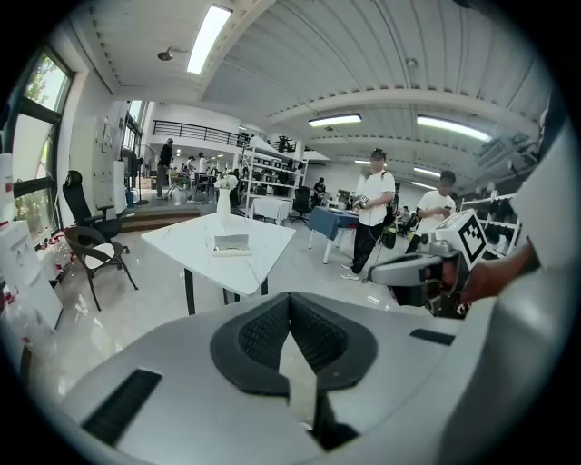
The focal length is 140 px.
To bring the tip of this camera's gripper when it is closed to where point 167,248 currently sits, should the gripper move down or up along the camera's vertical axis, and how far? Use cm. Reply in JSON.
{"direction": "down", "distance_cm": 3.6}

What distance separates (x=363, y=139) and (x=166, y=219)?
551.2 cm

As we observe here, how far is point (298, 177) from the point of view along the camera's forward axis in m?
4.49

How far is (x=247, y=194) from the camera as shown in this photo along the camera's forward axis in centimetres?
322.4

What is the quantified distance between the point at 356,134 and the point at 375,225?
3479 millimetres

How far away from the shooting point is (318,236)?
3.23 metres

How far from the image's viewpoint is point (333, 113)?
2.54 m

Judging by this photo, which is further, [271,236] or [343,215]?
[343,215]

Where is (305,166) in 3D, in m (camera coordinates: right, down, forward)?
(0.552, -2.121, 4.420)

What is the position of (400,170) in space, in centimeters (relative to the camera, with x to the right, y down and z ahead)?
(449.4, -235.5, 436.5)

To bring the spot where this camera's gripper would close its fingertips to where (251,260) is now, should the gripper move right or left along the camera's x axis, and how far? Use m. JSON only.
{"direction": "left", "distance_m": 0.170}

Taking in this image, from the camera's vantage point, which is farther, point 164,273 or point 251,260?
point 164,273

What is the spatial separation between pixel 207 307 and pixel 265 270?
37.53 inches

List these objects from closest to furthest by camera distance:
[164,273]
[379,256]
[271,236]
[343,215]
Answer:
[271,236]
[164,273]
[343,215]
[379,256]

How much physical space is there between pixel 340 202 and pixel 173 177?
206.93 inches

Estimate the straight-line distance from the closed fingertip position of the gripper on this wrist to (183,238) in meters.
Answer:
0.74

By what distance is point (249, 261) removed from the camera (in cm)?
54.8

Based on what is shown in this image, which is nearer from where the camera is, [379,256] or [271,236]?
[271,236]

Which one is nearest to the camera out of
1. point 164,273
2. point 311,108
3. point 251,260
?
point 251,260

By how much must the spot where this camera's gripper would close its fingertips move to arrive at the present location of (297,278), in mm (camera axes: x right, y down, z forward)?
(93, 578, 1557)

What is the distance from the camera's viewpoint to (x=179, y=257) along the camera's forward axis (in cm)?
46.1

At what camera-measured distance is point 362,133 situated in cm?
323.0

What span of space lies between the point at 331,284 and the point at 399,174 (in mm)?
5987

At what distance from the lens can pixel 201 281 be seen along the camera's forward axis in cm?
125.3

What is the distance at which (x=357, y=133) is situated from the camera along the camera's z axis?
3272 mm

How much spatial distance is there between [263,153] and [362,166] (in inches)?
150.27

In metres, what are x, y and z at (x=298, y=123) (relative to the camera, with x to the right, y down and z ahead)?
(0.259, -3.083, 3.404)
